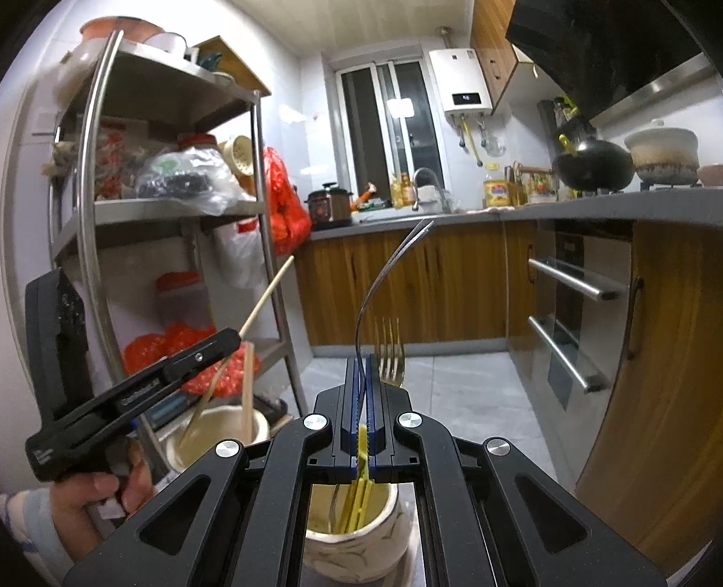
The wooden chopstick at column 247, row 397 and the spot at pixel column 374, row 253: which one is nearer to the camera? wooden chopstick at column 247, row 397
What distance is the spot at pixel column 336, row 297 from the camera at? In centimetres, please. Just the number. 164.3
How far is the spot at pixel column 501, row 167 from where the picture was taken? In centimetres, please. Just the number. 154.6
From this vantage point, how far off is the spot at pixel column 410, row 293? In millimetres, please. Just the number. 1525
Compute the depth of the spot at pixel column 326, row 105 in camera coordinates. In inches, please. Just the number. 70.0
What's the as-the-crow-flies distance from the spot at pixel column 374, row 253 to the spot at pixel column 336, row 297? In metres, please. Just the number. 0.341
